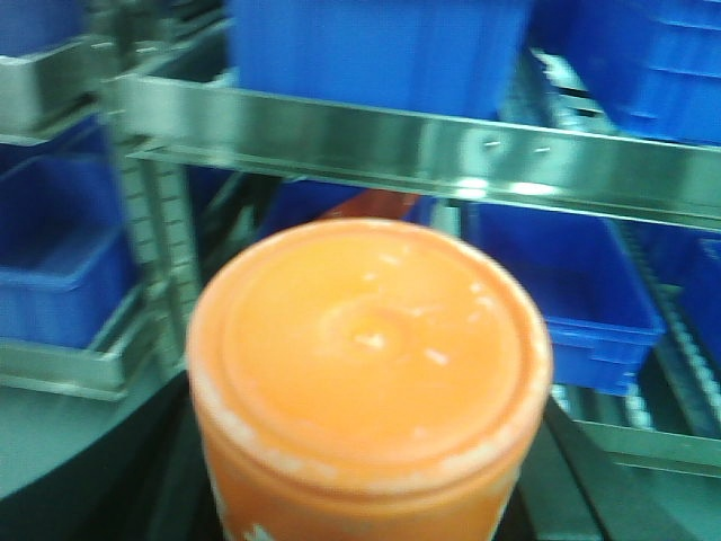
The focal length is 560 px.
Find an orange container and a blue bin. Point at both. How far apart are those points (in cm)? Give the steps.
Orange container: at (368, 360), depth ~ 7.9 cm
Blue bin: at (439, 56), depth ~ 62.1 cm
Gap in the image plane ~ 24.7 cm
Depth gap = 62.1 - 7.9 = 54.2 cm
Total distance = sqrt(gap in the image plane**2 + depth gap**2) = sqrt(24.7**2 + 54.2**2) = 59.6 cm
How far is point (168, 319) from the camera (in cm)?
95.3
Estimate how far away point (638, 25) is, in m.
0.686
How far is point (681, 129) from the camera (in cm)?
69.5
